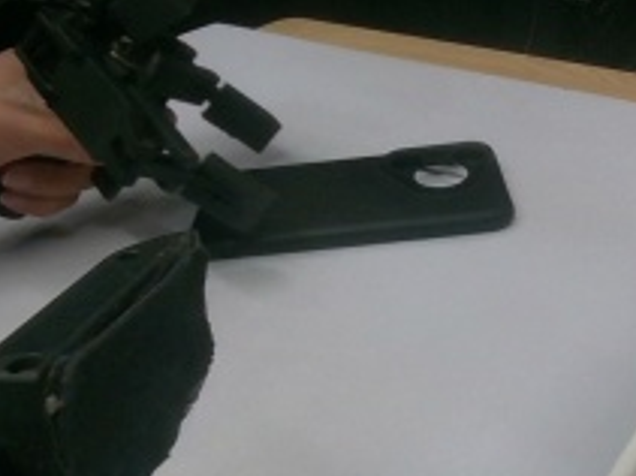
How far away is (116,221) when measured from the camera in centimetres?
38.3

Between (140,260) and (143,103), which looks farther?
(143,103)

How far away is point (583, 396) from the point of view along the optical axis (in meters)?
0.22

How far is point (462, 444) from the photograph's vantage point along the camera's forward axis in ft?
0.71

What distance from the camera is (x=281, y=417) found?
0.801 ft

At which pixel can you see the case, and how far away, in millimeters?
(366, 194), 343 millimeters

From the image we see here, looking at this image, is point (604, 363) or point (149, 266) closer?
point (149, 266)

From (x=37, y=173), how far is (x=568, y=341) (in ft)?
0.83

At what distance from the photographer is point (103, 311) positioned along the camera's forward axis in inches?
2.95

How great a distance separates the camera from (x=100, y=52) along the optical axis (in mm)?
302

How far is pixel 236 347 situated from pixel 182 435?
0.04 metres

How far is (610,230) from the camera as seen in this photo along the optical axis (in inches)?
11.77

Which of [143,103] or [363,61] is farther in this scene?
[363,61]

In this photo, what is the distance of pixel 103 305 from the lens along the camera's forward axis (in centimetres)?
7.6

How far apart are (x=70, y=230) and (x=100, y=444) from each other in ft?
1.09

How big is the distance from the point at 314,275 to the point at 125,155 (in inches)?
3.89

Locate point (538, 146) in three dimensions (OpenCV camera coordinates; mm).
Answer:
(131, -55, 376)

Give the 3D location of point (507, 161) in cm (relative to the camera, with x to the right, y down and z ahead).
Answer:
(11.0, -4.5, 36.8)
